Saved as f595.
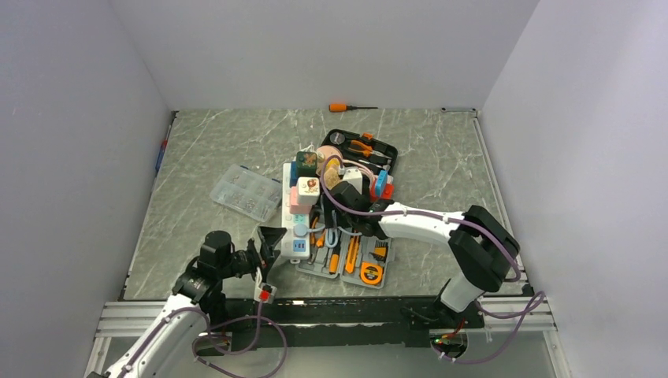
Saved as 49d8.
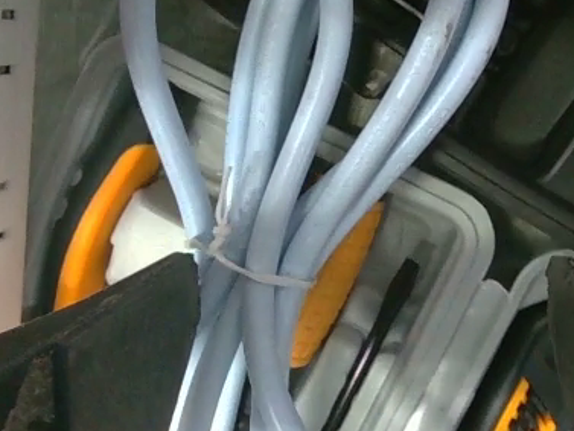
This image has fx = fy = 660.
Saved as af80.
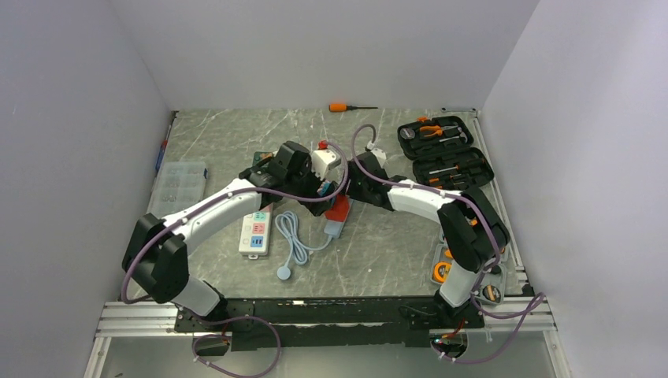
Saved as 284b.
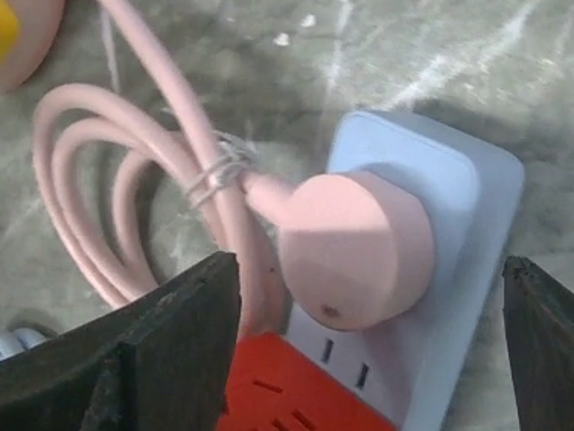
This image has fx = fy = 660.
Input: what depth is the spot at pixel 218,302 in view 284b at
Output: Approx. 5.4 inches.
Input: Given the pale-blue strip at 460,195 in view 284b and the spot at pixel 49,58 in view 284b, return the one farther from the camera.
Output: The spot at pixel 49,58 in view 284b.
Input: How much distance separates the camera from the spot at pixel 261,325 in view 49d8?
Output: Approx. 6.0 inches.
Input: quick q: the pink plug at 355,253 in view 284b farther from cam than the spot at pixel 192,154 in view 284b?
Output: No.
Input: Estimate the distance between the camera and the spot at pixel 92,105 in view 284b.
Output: Approx. 8.2 inches.
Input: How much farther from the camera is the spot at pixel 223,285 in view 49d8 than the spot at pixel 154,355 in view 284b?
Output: 2.0 inches.
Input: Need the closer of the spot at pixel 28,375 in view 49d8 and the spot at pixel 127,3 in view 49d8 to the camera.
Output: The spot at pixel 28,375 in view 49d8.
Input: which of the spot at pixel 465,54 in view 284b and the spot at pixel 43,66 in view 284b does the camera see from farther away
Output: The spot at pixel 43,66 in view 284b.
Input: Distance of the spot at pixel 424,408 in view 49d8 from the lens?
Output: Approx. 7.1 inches.
